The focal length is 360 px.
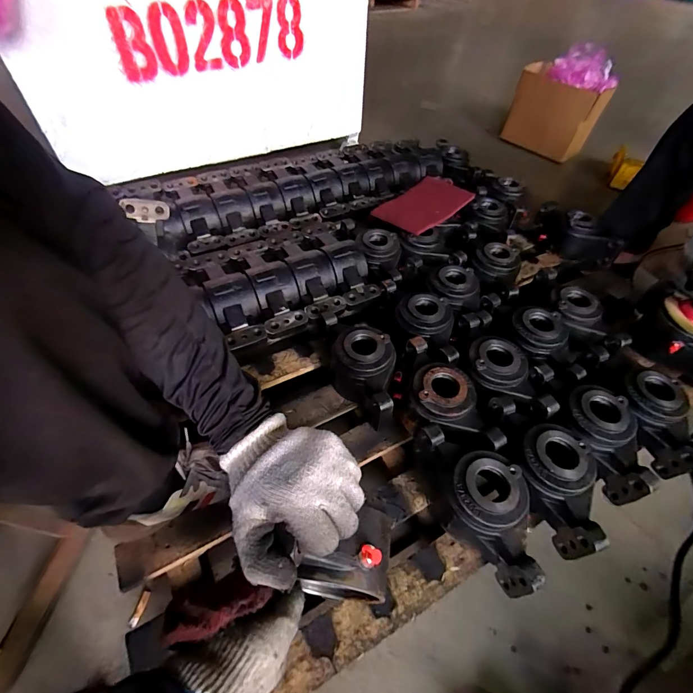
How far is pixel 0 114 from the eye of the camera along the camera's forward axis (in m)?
0.211

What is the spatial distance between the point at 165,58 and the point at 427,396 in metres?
1.124

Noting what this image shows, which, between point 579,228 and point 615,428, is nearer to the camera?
point 615,428

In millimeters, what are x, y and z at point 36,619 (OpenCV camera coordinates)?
(-438, 385, 505)

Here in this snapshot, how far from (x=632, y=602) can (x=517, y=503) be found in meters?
0.323

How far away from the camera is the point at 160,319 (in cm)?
29.0

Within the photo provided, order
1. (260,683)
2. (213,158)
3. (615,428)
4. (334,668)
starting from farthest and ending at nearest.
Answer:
(213,158) → (615,428) → (334,668) → (260,683)

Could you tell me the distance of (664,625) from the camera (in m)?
0.540

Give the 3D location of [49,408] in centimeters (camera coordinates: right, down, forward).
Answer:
(-17.9, 3.7, 21.6)

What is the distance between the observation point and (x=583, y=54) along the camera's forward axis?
140.8 cm

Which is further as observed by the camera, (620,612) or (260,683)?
(620,612)

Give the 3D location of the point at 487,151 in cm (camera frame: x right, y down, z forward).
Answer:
(66.9, -92.2, 169.5)

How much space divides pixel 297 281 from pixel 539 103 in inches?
57.90

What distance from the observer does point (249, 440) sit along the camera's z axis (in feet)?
1.062

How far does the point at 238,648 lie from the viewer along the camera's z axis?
298mm

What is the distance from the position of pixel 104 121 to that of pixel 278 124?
1.735ft

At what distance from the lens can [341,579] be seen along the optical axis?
32.8 cm

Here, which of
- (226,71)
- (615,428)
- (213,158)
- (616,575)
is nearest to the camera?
(615,428)

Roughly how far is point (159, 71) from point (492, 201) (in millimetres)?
969

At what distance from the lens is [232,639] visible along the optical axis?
303 millimetres

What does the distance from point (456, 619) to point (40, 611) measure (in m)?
0.602

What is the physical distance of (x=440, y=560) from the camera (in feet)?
1.612

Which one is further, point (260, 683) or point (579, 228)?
point (579, 228)
